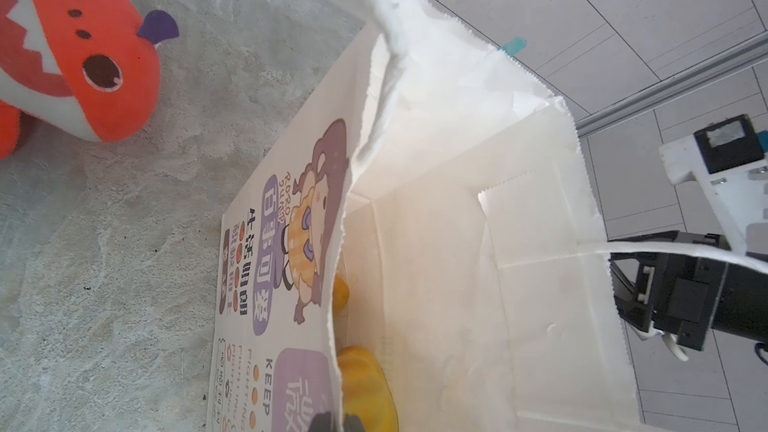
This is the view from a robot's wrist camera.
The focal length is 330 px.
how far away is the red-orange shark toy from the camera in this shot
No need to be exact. 21 cm
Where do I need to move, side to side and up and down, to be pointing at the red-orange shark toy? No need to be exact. left: 20 cm and up: 10 cm
